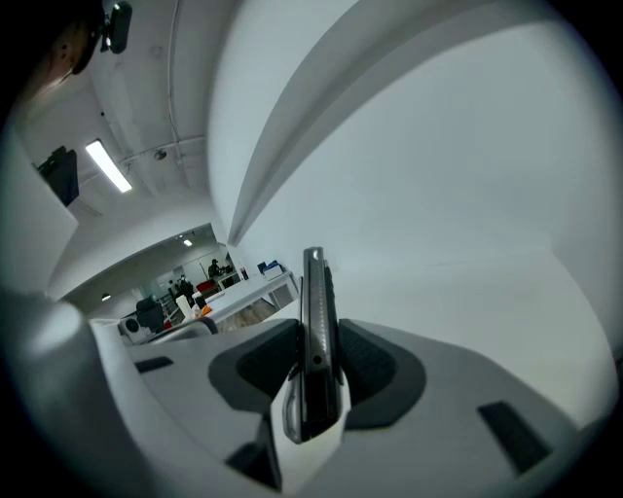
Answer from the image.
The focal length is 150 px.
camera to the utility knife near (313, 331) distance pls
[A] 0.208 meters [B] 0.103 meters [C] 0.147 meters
B
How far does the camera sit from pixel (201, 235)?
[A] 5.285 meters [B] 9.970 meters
A
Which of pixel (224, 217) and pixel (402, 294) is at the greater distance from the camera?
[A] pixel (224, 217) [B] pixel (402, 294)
A
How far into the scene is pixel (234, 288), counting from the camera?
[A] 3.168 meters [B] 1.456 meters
B
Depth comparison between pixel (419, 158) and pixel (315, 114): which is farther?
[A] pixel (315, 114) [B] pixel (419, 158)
A
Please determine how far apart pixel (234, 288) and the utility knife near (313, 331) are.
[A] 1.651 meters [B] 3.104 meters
A
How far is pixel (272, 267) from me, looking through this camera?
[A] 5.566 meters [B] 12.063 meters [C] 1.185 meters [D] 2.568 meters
C
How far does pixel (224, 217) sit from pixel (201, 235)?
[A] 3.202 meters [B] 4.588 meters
B
